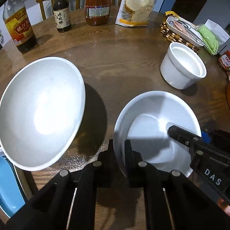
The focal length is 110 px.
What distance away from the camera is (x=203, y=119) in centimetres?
17.7

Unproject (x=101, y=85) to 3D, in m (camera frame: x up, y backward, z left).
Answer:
(0.049, -0.175, 0.022)

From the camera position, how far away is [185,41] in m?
0.224

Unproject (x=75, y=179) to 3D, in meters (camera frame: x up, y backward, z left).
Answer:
(-0.047, -0.066, 0.030)

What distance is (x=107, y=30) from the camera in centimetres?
23.2

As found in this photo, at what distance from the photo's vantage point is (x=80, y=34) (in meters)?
0.220

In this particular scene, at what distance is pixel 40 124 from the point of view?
140mm

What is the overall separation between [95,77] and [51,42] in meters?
0.193

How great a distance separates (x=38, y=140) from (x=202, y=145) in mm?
206

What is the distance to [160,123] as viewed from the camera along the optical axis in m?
0.157

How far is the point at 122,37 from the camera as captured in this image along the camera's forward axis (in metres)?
0.225

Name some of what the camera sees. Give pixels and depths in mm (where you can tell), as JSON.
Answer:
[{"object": "small white bowl", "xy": [156, 131], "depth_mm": 155}, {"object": "white ramekin-style pot", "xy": [182, 67], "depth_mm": 131}, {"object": "red jar", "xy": [97, 12]}, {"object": "utensil tray", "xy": [182, 33], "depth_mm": 208}, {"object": "round wooden table", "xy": [120, 58], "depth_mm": 199}, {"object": "flour bag", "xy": [136, 12]}]

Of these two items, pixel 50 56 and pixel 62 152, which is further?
pixel 50 56

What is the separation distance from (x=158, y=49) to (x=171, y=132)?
0.217m

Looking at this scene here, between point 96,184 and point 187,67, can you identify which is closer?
point 96,184

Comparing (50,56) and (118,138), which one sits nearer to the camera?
(118,138)

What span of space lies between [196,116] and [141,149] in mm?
141

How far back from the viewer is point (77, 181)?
0.214 ft
